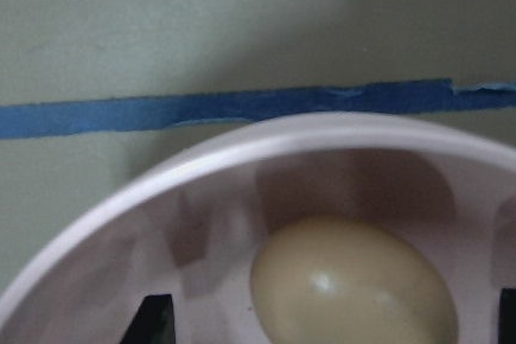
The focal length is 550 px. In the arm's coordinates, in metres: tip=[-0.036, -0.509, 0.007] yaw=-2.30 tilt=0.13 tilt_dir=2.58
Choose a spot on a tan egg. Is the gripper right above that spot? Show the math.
Tan egg: at (357, 305)
Spot straight below the gripper: (332, 308)
Error right in the image ≈ 0.004 m
Error up in the image ≈ 0.015 m
Image right, in the arm's axes = (cos(yaw), sin(yaw)) = (cos(-2.30), sin(-2.30)) = (-0.666, -0.746)
Image up, in the arm's axes = (-sin(yaw), cos(yaw)) = (0.746, -0.666)
Move = error right × image right + error up × image up = 0.004 × (-0.666, -0.746) + 0.015 × (0.746, -0.666) = (0.009, -0.013) m
New position = tip + move = (-0.036, -0.509) + (0.009, -0.013) = (-0.027, -0.522) m
Distance to move = √(0.009² + (-0.013)²) = 0.016 m
Lined up (within 0.02 m)? 0.016 < 0.02, so yes
